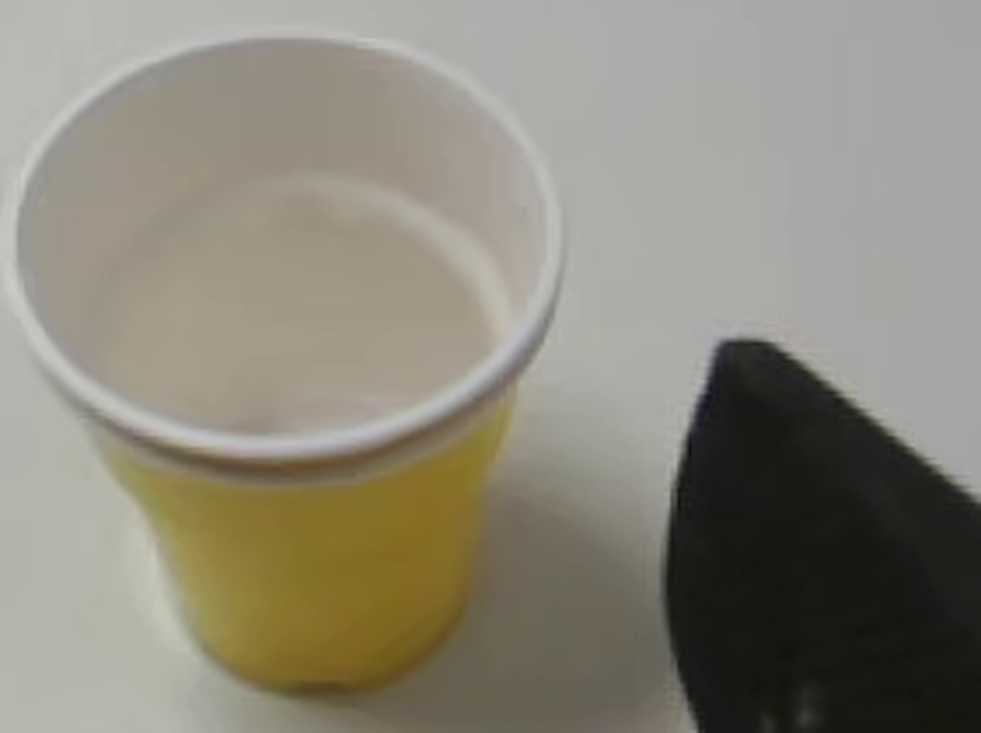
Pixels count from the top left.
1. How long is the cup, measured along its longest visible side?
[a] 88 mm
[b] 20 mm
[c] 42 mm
a
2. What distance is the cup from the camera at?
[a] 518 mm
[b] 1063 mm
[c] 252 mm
c
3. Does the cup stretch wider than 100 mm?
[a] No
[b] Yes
a
